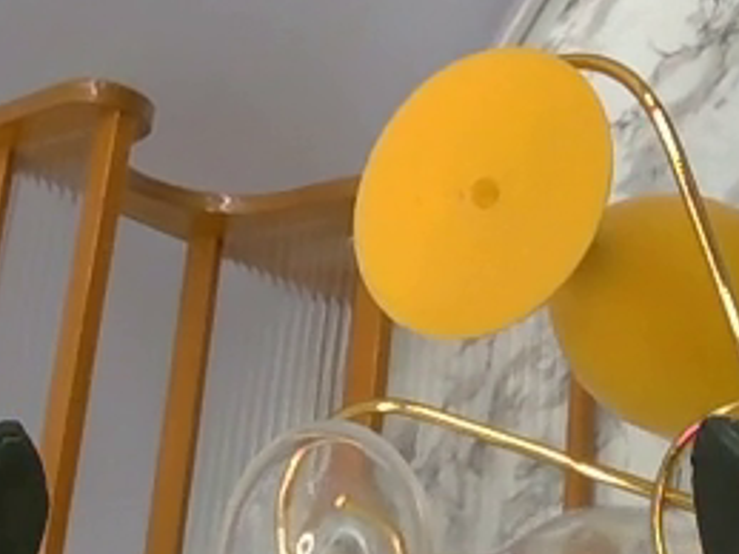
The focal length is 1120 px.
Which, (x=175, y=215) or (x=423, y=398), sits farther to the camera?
(x=423, y=398)

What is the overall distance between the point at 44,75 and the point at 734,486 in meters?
0.508

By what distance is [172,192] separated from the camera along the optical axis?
58.2cm

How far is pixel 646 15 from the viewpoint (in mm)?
679

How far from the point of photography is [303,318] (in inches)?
27.78

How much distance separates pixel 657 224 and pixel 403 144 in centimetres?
7.9

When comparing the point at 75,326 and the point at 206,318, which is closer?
the point at 75,326

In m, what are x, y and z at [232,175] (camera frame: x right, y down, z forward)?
(-0.081, -0.060, 0.675)

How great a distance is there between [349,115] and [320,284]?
4.40 inches

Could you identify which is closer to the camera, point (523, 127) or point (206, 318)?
point (523, 127)

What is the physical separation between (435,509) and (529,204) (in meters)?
0.436

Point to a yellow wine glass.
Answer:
[680, 312]

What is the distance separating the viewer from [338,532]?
279 mm

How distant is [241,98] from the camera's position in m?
0.654

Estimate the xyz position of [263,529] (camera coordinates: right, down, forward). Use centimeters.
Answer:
(-2.7, 6.4, 28.5)

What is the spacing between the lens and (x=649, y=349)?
0.323 metres

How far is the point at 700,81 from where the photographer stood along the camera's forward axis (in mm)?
642

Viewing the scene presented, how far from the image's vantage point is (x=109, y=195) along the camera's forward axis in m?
0.467
